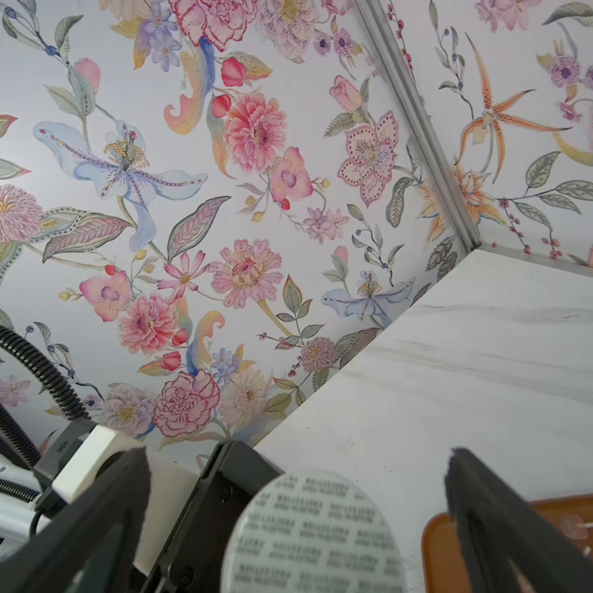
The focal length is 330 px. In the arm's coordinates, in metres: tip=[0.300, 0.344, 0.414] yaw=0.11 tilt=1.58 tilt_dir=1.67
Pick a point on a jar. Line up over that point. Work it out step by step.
Jar: pixel (311, 535)
Going straight down, the gripper lands at: (314, 489)
Gap right in the image ≈ -0.003 m
Gap up in the image ≈ -0.010 m
Image right, in the arm's axes = (cos(yaw), sin(yaw)) = (cos(0.11), sin(0.11)) = (0.994, 0.110)
Image up, in the arm's axes = (-sin(yaw), cos(yaw)) = (-0.110, 0.994)
Move = gap right × image right + gap up × image up = -0.003 × (0.994, 0.110) + (-0.010) × (-0.110, 0.994) = (-0.002, -0.010) m
Target = tip + move = (0.300, 0.344) + (-0.002, -0.010) = (0.298, 0.334) m
Length of the move = √((-0.002)² + (-0.010)²) = 0.010 m
Lined up already (within 0.02 m)? 0.010 < 0.02, so yes
